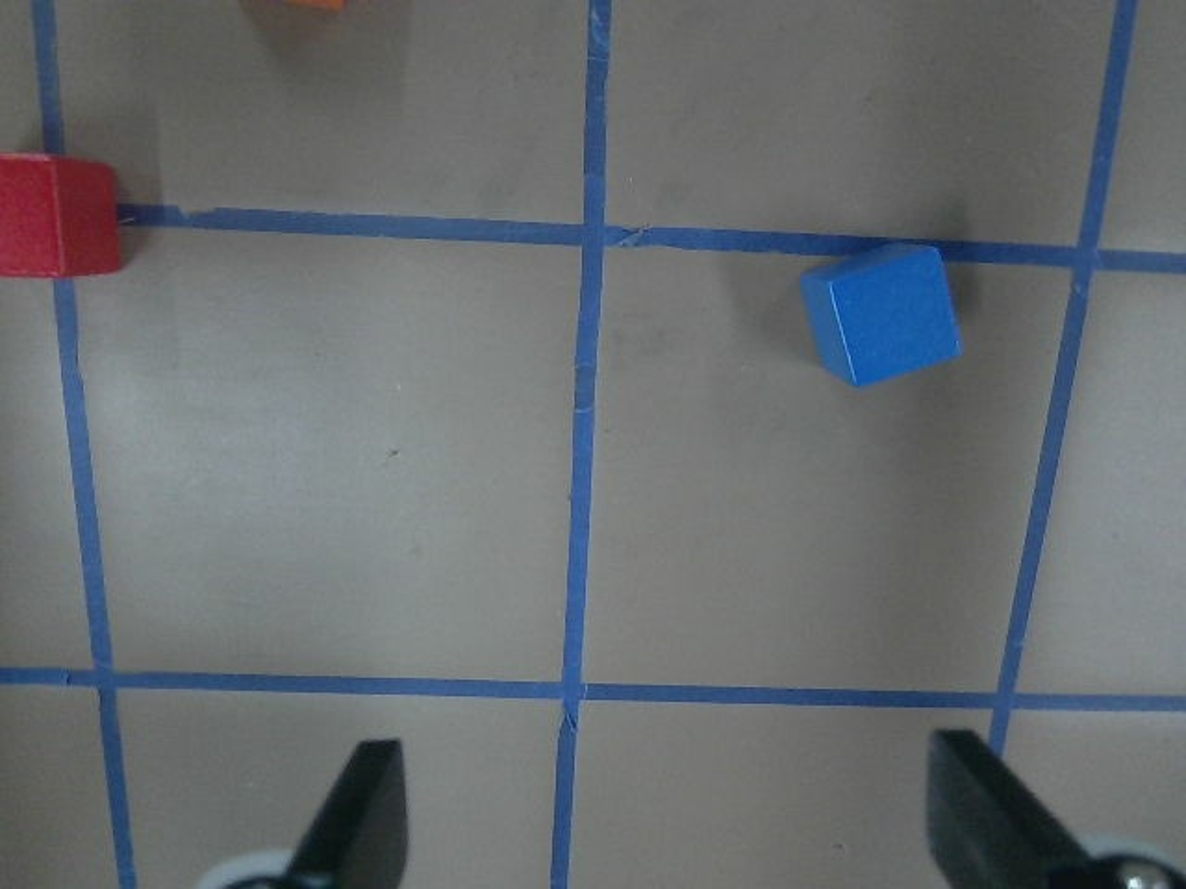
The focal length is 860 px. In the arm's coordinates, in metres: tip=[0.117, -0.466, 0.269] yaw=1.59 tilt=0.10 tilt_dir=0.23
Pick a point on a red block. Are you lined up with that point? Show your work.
Red block: pixel (60, 223)
Where the gripper would land: (610, 454)
Error right in the picture: about -0.227 m
Error up in the picture: about 0.114 m
Picture right, in the arm's axes = (cos(yaw), sin(yaw)) = (cos(1.59), sin(1.59)) = (-0.019, 1.000)
Picture up, in the arm's axes = (-sin(yaw), cos(yaw)) = (-1.000, -0.019)
Move = error right * picture right + error up * picture up = -0.227 * (-0.019, 1.000) + 0.114 * (-1.000, -0.019) = (-0.110, -0.229) m
Target = tip + move = (0.117, -0.466) + (-0.110, -0.229) = (0.007, -0.695) m
Distance to move = sqrt((-0.110)^2 + (-0.229)^2) = 0.254 m
Lined up (within 0.02 m)? 0.254 >= 0.02, so no
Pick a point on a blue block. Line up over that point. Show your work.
Blue block: pixel (879, 306)
Where the gripper would land: (610, 454)
Error right in the picture: about 0.114 m
Error up in the picture: about 0.075 m
Picture right, in the arm's axes = (cos(yaw), sin(yaw)) = (cos(1.59), sin(1.59)) = (-0.019, 1.000)
Picture up, in the arm's axes = (-sin(yaw), cos(yaw)) = (-1.000, -0.019)
Move = error right * picture right + error up * picture up = 0.114 * (-0.019, 1.000) + 0.075 * (-1.000, -0.019) = (-0.077, 0.113) m
Target = tip + move = (0.117, -0.466) + (-0.077, 0.113) = (0.040, -0.353) m
Distance to move = sqrt((-0.077)^2 + 0.113^2) = 0.137 m
Already lined up (within 0.02 m)? 0.137 >= 0.02, so no
